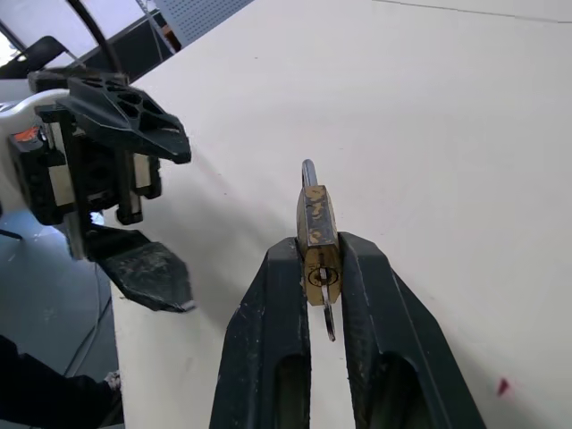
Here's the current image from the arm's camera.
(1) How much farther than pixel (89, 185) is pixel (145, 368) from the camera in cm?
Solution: 4.1 centimetres
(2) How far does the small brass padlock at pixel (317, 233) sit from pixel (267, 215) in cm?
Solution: 14.8 centimetres
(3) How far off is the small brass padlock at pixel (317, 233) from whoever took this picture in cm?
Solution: 9.1 centimetres
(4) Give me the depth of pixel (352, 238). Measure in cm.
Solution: 9.3 centimetres
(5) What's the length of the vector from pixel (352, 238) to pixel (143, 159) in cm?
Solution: 11.6 centimetres
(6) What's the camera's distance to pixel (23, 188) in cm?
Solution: 14.3 centimetres
